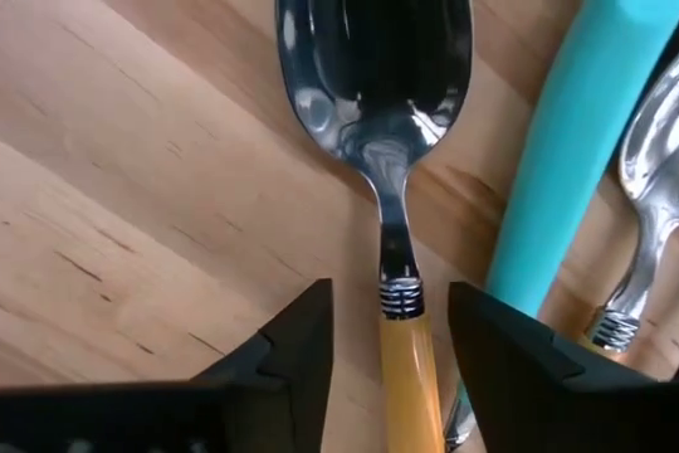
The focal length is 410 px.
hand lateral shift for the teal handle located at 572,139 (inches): 1.3 to the right
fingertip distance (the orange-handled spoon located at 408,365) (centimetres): 1.8
